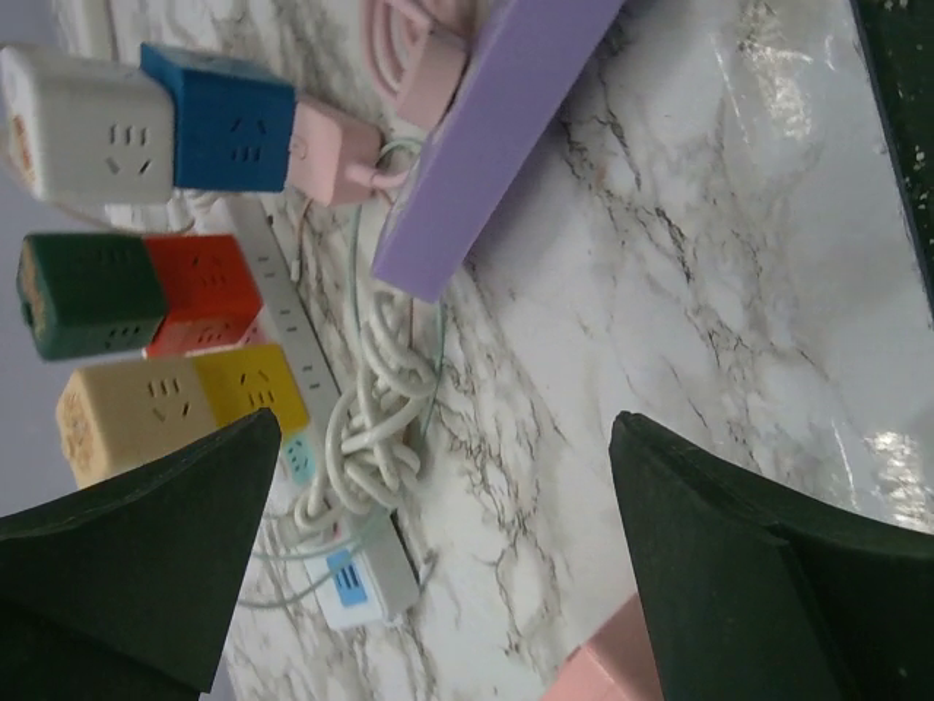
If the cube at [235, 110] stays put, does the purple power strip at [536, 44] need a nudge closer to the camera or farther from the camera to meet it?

farther

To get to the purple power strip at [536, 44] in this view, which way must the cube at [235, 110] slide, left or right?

right

